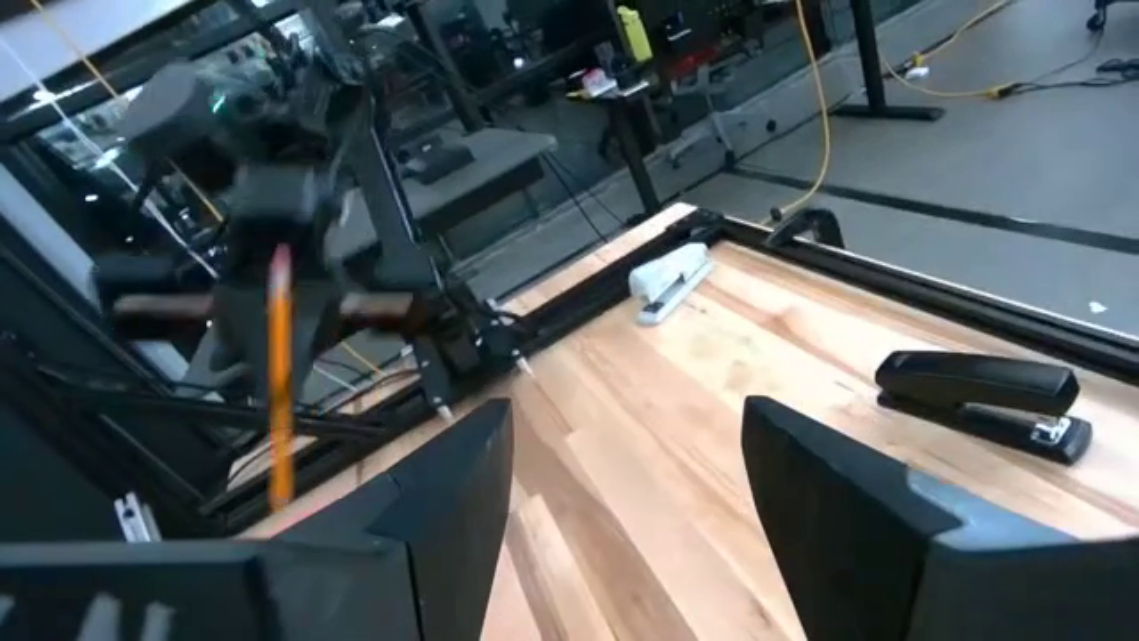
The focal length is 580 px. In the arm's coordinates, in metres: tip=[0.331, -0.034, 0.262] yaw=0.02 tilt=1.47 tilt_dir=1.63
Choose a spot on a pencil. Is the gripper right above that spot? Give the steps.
Pencil: at (278, 385)
Going straight down, the gripper lands: below the picture
Error right in the picture: about -0.200 m
Error up in the picture: about 0.169 m
Picture right, in the arm's axes = (cos(yaw), sin(yaw)) = (cos(0.02), sin(0.02)) = (1.000, 0.020)
Picture up, in the arm's axes = (-sin(yaw), cos(yaw)) = (-0.020, 1.000)
Move = error right * picture right + error up * picture up = -0.200 * (1.000, 0.020) + 0.169 * (-0.020, 1.000) = (-0.203, 0.165) m
Target = tip + move = (0.331, -0.034) + (-0.203, 0.165) = (0.128, 0.131) m
Length of the move = sqrt((-0.203)^2 + 0.165^2) = 0.262 m
Lined up (within 0.02 m)? 0.262 >= 0.02, so no
